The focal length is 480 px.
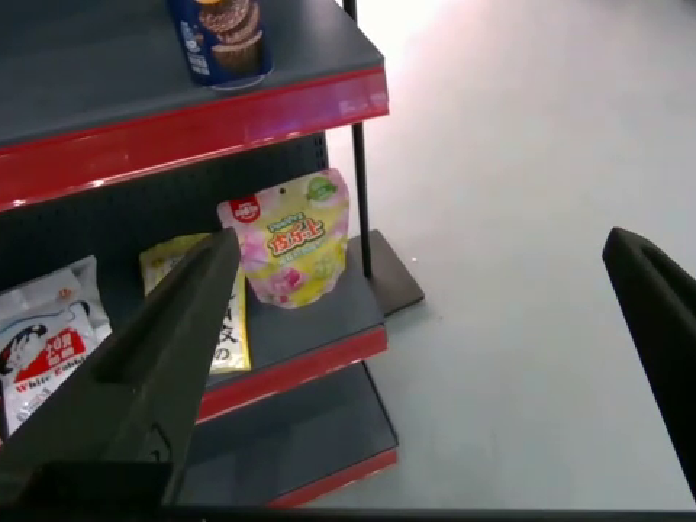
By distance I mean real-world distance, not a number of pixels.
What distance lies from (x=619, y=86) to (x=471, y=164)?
83.5 centimetres

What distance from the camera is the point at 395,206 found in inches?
59.99

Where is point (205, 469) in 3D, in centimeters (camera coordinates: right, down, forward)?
(-28.3, 41.9, 97.9)

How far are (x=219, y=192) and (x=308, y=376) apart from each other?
33.8 cm

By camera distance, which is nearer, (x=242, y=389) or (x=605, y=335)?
(x=242, y=389)

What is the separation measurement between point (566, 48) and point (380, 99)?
2053 mm

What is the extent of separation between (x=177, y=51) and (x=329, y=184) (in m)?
0.28

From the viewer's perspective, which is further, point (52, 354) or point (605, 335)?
point (605, 335)

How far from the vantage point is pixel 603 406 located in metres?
1.13

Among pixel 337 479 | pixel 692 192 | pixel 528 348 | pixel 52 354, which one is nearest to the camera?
pixel 52 354

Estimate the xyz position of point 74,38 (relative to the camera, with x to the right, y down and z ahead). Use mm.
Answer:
(-238, -195, 437)

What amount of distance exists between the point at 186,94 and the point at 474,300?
1.10 meters

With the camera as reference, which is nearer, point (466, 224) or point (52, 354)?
point (52, 354)

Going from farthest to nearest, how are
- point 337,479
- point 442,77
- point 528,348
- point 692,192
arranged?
point 442,77, point 692,192, point 528,348, point 337,479

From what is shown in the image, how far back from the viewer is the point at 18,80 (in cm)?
38.9

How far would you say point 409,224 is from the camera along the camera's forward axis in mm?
1483

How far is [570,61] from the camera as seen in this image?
1.98m

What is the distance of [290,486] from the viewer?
960 mm

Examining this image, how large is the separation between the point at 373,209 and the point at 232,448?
2.690 ft

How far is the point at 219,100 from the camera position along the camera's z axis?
353mm

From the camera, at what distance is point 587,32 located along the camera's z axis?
6.930 feet

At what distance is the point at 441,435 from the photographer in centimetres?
110.2

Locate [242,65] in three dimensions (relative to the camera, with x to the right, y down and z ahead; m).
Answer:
(-0.074, -0.139, 0.347)
